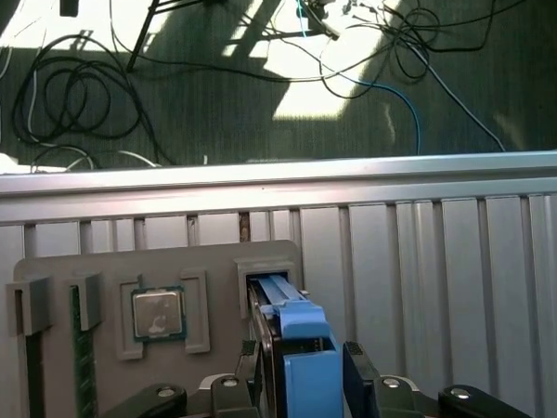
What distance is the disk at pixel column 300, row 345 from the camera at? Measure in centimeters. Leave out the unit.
13.0
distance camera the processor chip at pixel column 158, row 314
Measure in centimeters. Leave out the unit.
25.9
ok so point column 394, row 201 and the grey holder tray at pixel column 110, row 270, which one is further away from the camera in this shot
point column 394, row 201
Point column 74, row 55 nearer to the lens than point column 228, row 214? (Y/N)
N.
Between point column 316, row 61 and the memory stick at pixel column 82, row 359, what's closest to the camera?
memory stick at pixel column 82, row 359
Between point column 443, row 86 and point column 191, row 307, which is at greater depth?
point column 443, row 86
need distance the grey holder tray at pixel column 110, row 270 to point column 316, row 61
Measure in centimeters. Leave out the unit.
108.4
